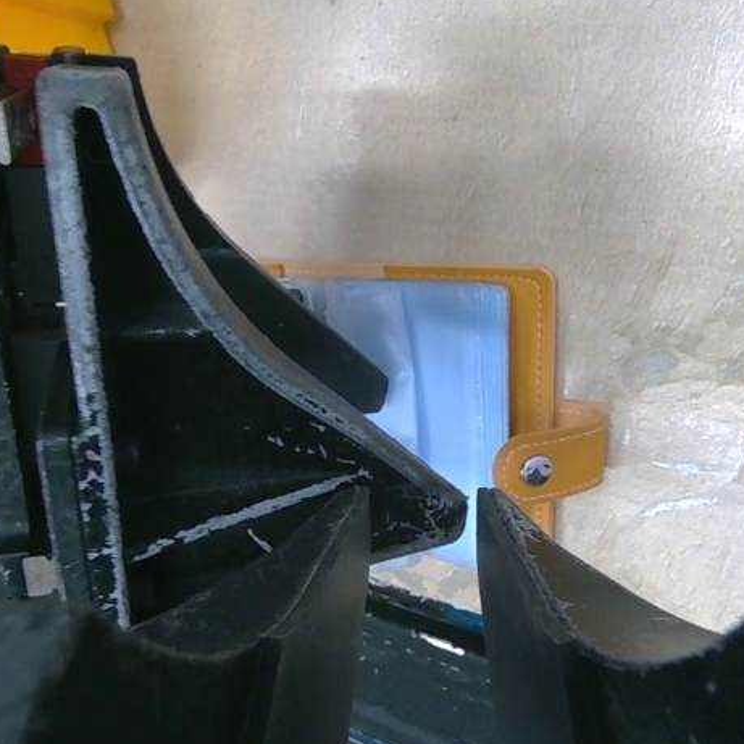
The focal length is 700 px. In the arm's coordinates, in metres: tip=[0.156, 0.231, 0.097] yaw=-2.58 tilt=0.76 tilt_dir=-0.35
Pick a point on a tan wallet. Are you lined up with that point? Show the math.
Tan wallet: at (573, 441)
Spot straight below the gripper: (445, 493)
Error right in the image ≈ 0.012 m
Error up in the image ≈ -0.002 m
Image right, in the arm's axes = (cos(yaw), sin(yaw)) = (cos(-2.58), sin(-2.58)) = (-0.846, -0.533)
Image up, in the arm's axes = (-sin(yaw), cos(yaw)) = (0.533, -0.846)
Move = error right * image right + error up * image up = 0.012 * (-0.846, -0.533) + (-0.002) * (0.533, -0.846) = (-0.011, -0.005) m
Target = tip + move = (0.156, 0.231) + (-0.011, -0.005) = (0.145, 0.226) m
Distance to move = sqrt((-0.011)^2 + (-0.005)^2) = 0.012 m
Lined up (within 0.02 m)? 0.012 < 0.02, so yes
